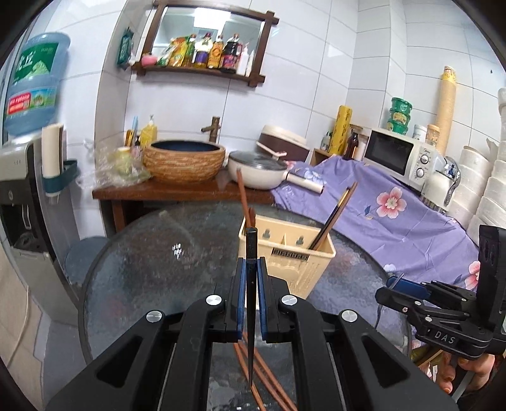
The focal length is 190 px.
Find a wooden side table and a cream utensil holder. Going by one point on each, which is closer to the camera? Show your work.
Wooden side table: pixel (177, 193), depth ≈ 71.2 cm
Cream utensil holder: pixel (286, 262), depth ≈ 27.1 cm
Comparison: 27.1 < 71.2
Closer to the camera: cream utensil holder
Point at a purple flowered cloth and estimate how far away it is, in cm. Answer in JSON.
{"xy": [395, 215], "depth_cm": 72.0}
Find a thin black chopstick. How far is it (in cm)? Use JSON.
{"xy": [251, 253], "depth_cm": 11.6}
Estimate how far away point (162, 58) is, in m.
0.682
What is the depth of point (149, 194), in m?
0.678
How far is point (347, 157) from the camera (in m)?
1.073
